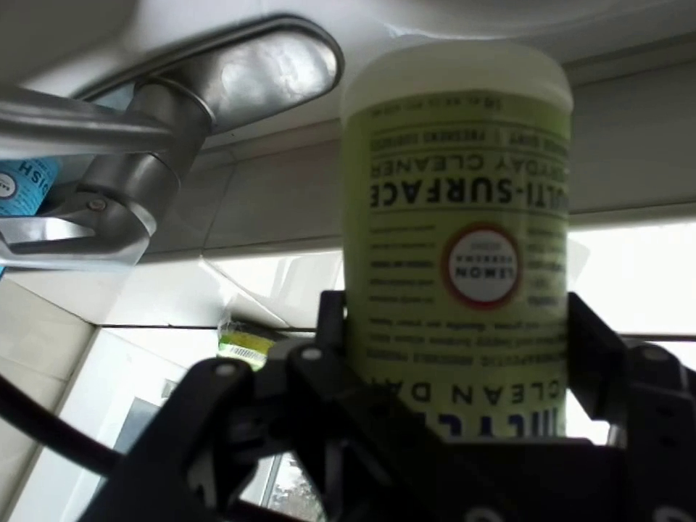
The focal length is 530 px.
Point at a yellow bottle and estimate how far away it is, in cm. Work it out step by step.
Pixel: (460, 203)
Edges: (343, 241), (567, 241)
Span in pixels = 567 - 343 = 224 px
True span ~ 5.9 cm
Distance from the camera = focal length * true span / span in pixels = 530 * 5.9 / 224 = 14.0 cm
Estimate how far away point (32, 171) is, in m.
0.414
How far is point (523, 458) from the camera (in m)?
0.092
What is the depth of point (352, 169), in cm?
14.6
